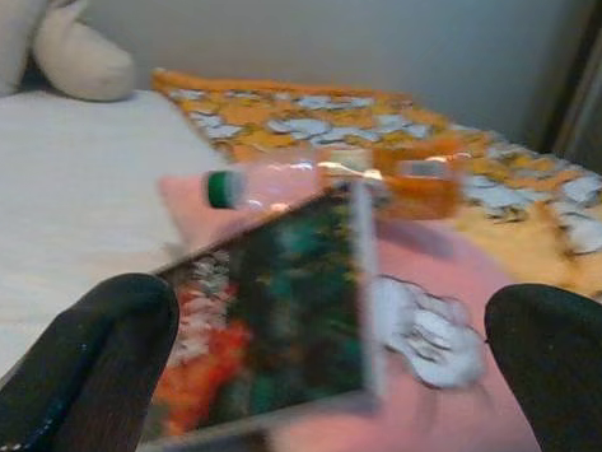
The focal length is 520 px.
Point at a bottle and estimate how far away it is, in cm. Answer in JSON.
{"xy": [413, 178], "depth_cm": 32.8}
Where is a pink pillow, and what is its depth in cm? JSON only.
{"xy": [430, 439], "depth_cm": 25.4}
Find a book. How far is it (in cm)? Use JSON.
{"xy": [274, 344], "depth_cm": 29.8}
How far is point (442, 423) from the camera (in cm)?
25.9
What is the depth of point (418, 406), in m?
0.260
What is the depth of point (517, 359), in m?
0.094
